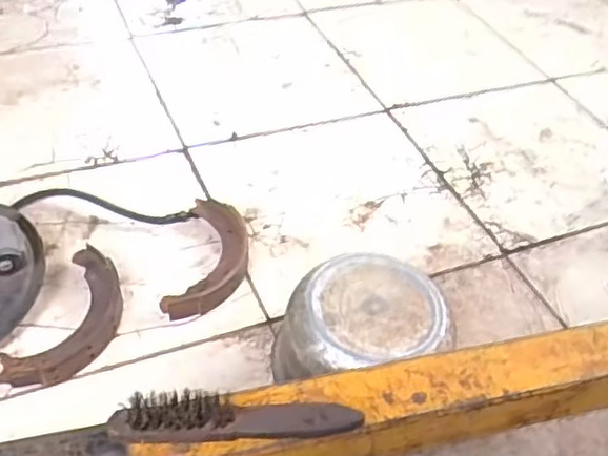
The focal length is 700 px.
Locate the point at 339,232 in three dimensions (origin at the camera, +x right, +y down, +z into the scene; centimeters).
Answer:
(5.6, 0.7, 110.2)

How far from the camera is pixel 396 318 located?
832 millimetres

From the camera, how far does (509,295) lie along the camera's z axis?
3.391ft

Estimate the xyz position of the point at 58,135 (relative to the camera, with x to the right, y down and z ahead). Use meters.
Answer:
(-0.424, -0.161, 1.208)

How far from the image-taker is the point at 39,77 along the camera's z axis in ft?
4.357

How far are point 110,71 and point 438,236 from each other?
2.371 feet

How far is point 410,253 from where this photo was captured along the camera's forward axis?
3.542ft

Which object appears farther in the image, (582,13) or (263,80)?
(582,13)

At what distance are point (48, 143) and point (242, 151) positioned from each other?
12.94 inches

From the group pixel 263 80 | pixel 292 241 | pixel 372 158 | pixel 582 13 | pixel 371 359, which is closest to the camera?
pixel 371 359

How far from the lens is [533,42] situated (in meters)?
1.540

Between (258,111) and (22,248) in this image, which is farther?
(258,111)

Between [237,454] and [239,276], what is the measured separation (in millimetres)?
383

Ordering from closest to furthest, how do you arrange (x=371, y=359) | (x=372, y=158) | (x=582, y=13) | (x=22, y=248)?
(x=371, y=359) < (x=22, y=248) < (x=372, y=158) < (x=582, y=13)

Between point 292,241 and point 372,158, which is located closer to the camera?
point 292,241

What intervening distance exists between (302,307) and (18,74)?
82.8 centimetres

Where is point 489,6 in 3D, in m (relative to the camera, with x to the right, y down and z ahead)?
(0.435, -0.519, 1.633)

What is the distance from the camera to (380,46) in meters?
1.555

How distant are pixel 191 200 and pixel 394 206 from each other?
13.00 inches

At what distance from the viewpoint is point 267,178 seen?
3.923 feet

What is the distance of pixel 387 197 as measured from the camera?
1158mm

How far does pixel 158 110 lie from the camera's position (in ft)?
4.233

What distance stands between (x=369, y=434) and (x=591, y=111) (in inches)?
40.75
